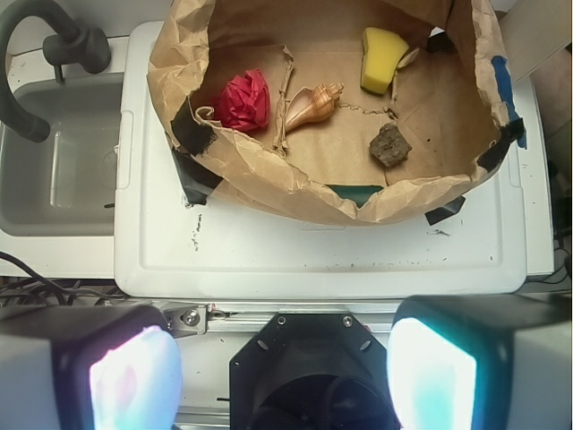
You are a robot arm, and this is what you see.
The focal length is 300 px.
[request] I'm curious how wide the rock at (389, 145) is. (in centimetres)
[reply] approx. 3.5 cm
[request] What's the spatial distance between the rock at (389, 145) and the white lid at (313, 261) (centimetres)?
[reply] approx. 13.0 cm
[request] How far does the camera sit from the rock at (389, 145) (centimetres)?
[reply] approx. 26.8 cm
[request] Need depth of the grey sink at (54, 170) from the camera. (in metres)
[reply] approx. 0.363 m
